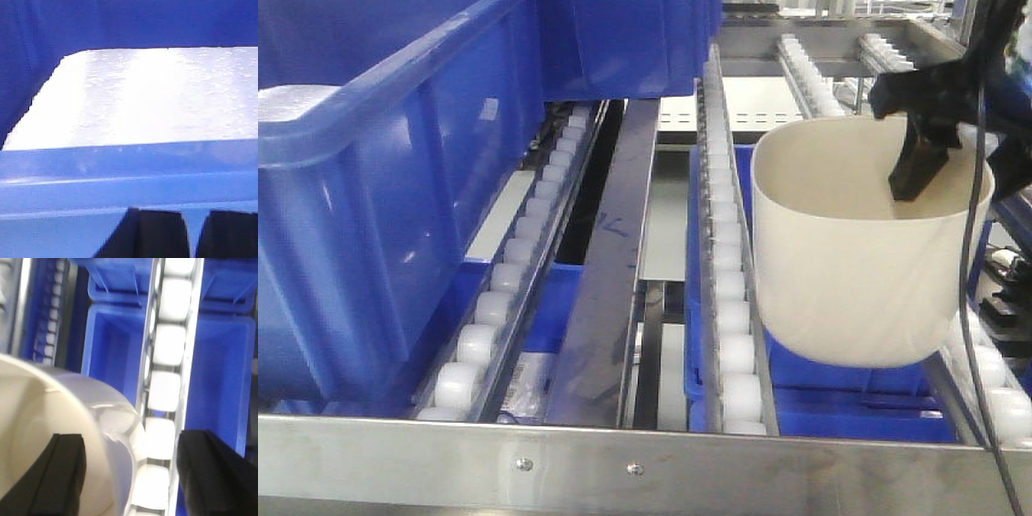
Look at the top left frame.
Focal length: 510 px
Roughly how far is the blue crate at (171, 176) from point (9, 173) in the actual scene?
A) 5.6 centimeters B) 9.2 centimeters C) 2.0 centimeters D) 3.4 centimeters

A) 5.6 centimeters

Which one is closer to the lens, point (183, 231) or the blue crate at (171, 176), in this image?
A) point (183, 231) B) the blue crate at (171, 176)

A) point (183, 231)

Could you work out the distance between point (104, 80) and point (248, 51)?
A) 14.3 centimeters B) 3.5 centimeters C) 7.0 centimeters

A) 14.3 centimeters

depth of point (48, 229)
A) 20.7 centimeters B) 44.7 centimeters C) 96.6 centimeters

A) 20.7 centimeters

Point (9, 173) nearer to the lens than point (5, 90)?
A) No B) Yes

B) Yes

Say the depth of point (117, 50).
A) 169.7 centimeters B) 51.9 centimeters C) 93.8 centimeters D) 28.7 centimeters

B) 51.9 centimeters

